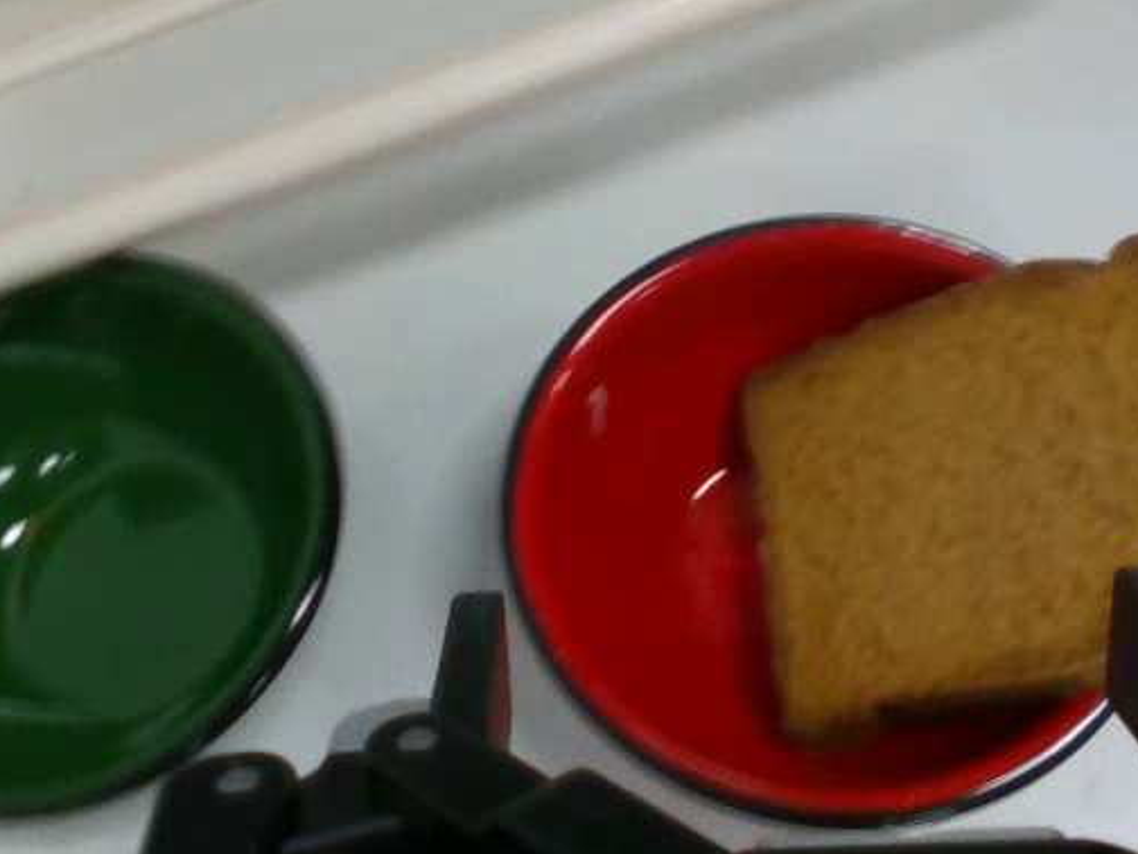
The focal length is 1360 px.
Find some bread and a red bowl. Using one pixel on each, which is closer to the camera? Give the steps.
Bread: pixel (1003, 489), depth ≈ 32.1 cm
Red bowl: pixel (640, 532), depth ≈ 37.8 cm
Comparison: 32.1 < 37.8
Answer: bread
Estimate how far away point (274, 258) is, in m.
0.443
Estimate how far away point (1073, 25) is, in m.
0.440
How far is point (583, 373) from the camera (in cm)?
35.1
